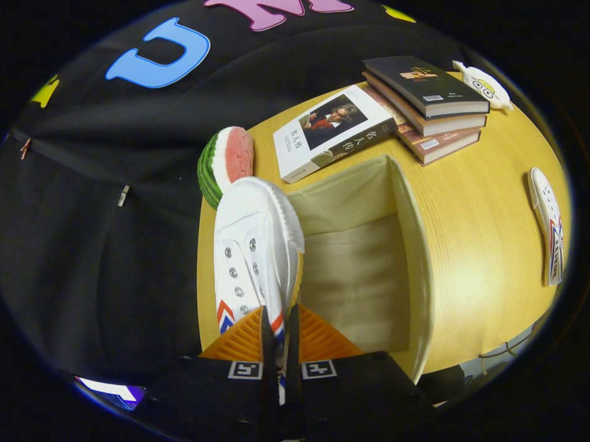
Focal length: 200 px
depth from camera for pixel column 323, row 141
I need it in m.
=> 0.368 m
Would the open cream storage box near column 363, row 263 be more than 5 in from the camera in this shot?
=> yes
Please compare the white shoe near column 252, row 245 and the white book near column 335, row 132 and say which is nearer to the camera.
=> the white shoe
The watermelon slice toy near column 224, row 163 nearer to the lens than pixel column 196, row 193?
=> yes
